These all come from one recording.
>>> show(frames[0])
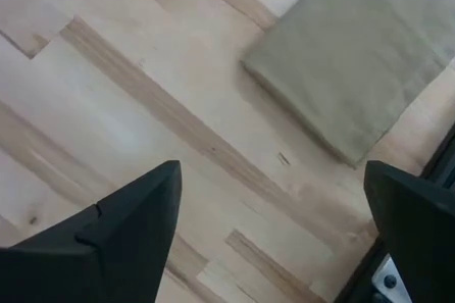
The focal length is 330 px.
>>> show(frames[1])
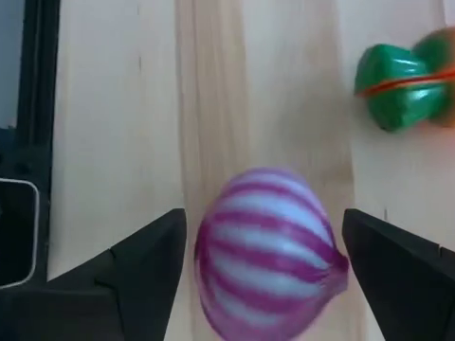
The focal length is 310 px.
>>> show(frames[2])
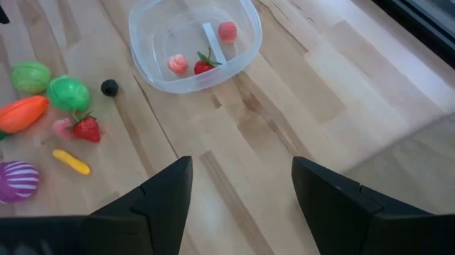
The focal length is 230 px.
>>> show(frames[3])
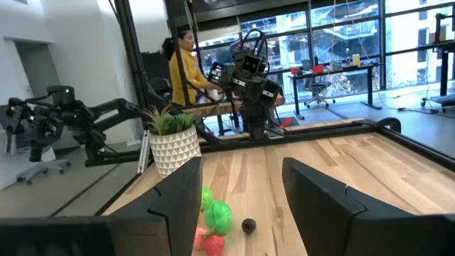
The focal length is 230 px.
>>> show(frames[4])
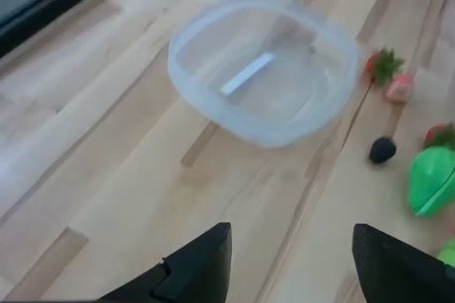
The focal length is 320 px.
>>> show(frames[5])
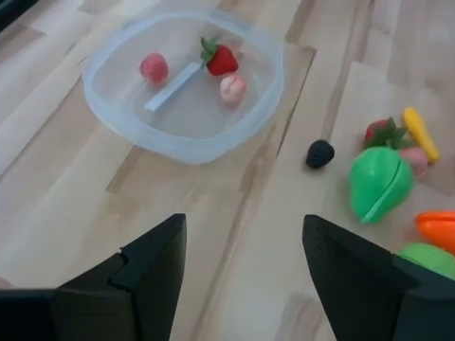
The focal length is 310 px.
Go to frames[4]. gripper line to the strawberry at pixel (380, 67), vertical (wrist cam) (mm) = 53 up
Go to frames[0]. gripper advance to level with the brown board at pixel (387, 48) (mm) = 177
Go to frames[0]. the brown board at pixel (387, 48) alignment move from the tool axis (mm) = 99 right, 16 up
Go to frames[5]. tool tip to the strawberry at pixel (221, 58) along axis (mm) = 239
